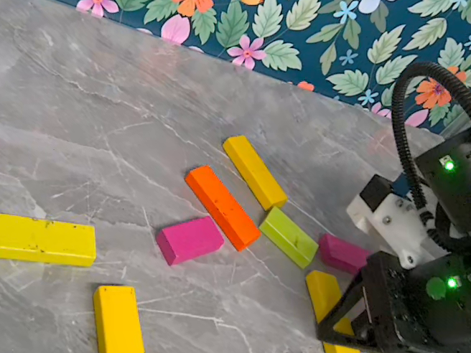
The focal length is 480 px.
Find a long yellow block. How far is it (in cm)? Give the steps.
Location: (237, 145)
Opposite edges: (231, 138), (278, 206)
Size in the image = √((278 - 231)² + (206 - 138)²) = 83 px
Real size ≈ 9.0 cm
Depth = focal length · real size / size in the image = 480 · 9.0 / 83 = 52.0 cm
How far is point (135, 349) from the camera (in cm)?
34.4
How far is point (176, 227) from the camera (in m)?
0.436
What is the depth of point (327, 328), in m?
0.430
